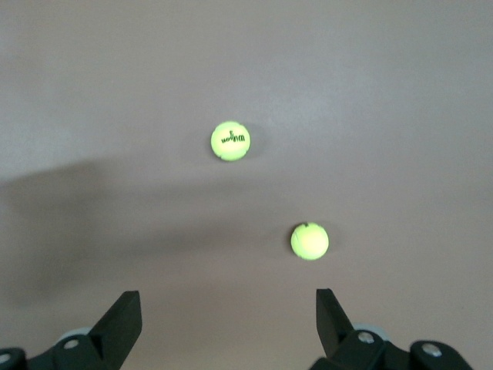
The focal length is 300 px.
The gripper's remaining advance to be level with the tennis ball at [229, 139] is 14 inches.
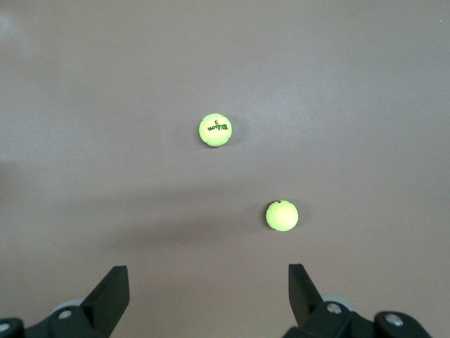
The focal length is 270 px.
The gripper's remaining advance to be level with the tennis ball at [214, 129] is 16 inches.
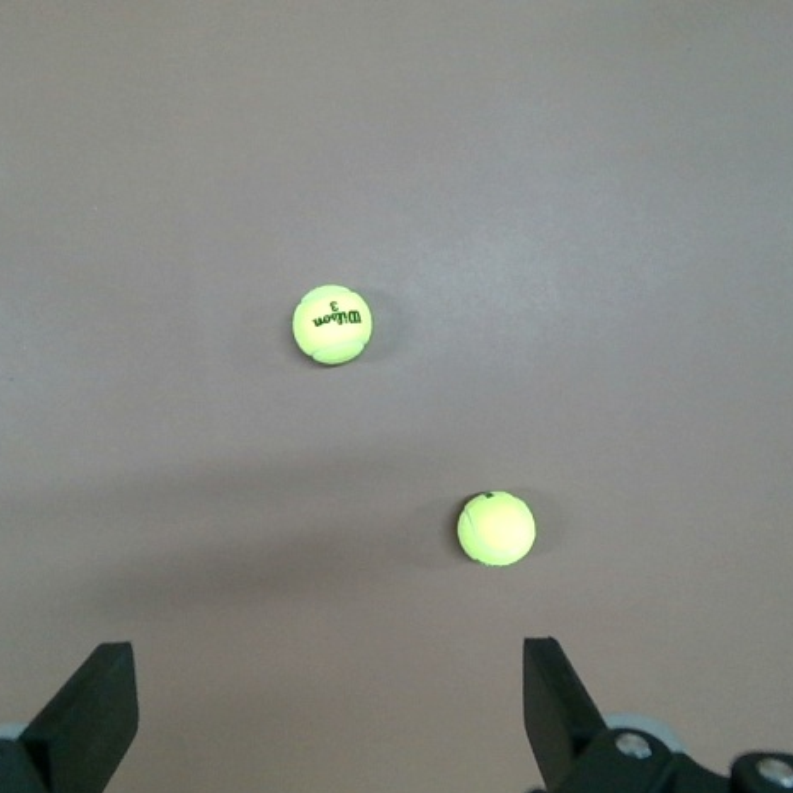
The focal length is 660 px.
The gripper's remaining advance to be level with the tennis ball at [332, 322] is 16 inches.
